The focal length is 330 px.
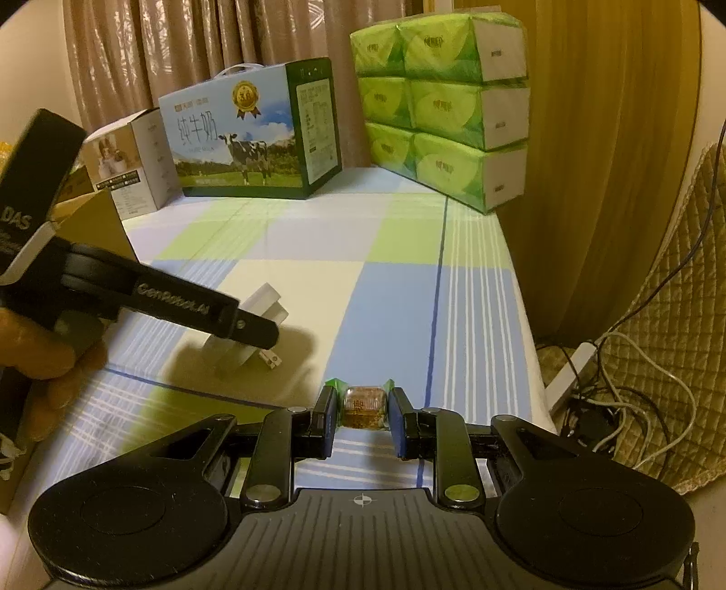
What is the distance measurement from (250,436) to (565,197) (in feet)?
2.069

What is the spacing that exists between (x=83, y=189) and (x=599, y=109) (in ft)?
5.293

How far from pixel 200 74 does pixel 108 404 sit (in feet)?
4.799

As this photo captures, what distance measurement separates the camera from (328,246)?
37.0 cm

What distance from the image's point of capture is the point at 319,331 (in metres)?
0.278

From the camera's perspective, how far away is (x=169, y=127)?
1.472ft

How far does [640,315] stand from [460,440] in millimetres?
679

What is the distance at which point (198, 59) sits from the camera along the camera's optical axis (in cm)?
101.8

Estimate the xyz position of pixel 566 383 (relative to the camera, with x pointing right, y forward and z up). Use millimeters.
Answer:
(330, 468, -112)

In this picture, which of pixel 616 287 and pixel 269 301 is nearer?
pixel 269 301

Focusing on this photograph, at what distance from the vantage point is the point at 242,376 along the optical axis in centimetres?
24.9

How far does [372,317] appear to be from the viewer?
0.284m

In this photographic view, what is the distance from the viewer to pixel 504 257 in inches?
12.98

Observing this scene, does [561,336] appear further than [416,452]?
Yes

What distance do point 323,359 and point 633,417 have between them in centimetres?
61.4

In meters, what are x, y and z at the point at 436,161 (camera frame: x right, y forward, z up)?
(0.101, 0.417, 0.204)

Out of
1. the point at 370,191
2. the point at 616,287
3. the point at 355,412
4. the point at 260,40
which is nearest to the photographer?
the point at 355,412

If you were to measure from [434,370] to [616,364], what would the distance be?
1.918 feet

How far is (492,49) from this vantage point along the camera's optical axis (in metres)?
0.260

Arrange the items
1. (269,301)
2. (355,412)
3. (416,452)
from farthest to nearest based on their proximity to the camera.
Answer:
(269,301)
(355,412)
(416,452)

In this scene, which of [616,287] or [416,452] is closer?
[416,452]

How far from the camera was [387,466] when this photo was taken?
191 millimetres

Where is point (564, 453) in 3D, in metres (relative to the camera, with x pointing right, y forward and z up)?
(0.049, 0.066, -0.033)
